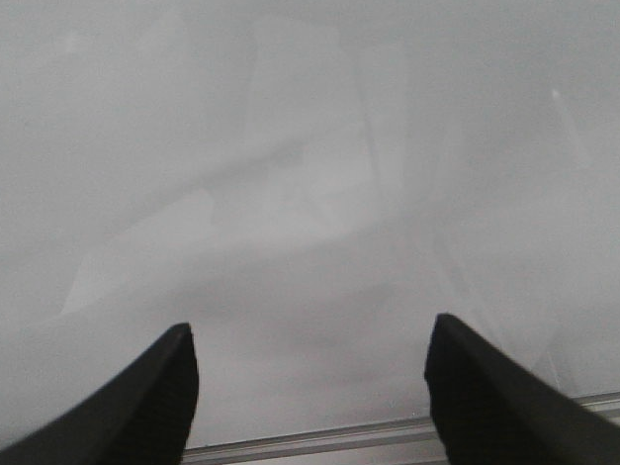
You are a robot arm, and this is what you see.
Input: camera distance: the spot at x=518, y=356 less than the spot at x=133, y=421? Reply YES or NO.
Output: NO.
Input: What's the distance to the spot at x=270, y=348 from the camera position? Answer in m. Round it.
Output: About 0.26 metres.
Input: For this photo, is the spot at x=319, y=365 or the spot at x=107, y=392 closer to the camera?
Output: The spot at x=107, y=392.
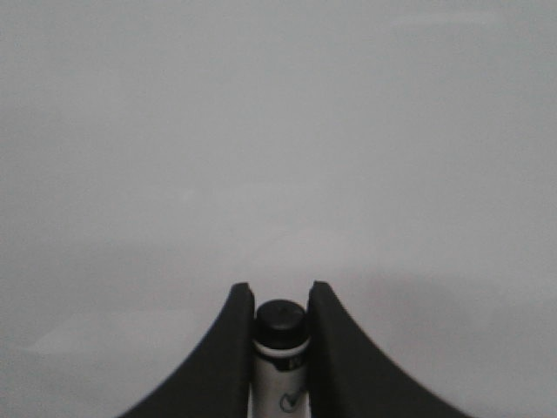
Input: camera distance: the spot at x=231, y=344 less than the spot at x=285, y=387? Reply YES or NO.
Output: YES.
Input: What's the distance to the marker at pixel x=279, y=335 from the camera position? Answer in m. Round it.
Output: About 0.10 metres.
Input: For this photo, is the spot at x=260, y=401 or the spot at x=351, y=405 closer to the camera?
Output: The spot at x=351, y=405.
